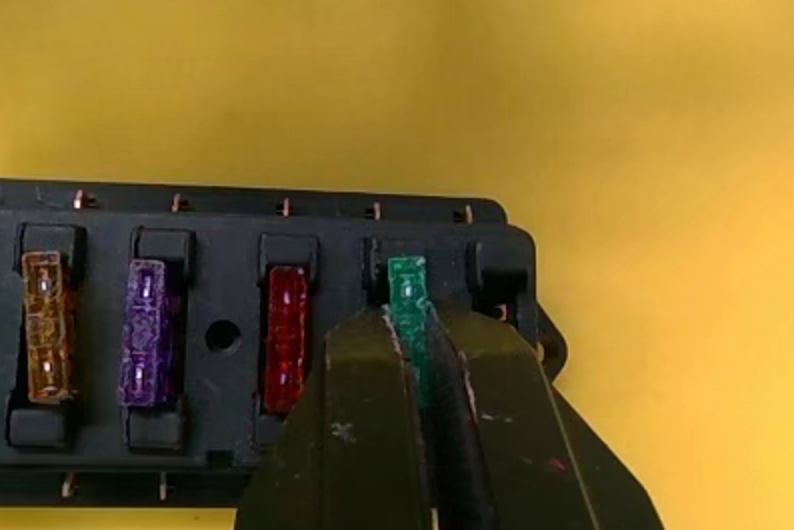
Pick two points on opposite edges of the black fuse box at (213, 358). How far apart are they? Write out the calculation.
True size ≈ 4.9 cm
Edge pixels: (213, 189), (213, 505)
Size in the image = 505 - 189 = 316 px
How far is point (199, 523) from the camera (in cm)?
13.1
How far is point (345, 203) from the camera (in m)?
0.13
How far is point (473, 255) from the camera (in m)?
0.11
